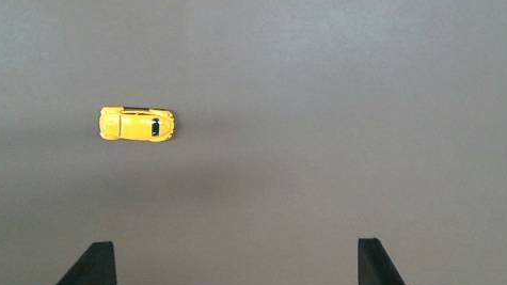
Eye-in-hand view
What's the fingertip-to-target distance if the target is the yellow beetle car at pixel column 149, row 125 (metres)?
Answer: Approximately 0.432 m.
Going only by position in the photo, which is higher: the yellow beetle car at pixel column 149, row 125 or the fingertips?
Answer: The yellow beetle car at pixel column 149, row 125.
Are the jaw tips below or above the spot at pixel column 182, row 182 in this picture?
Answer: Below.
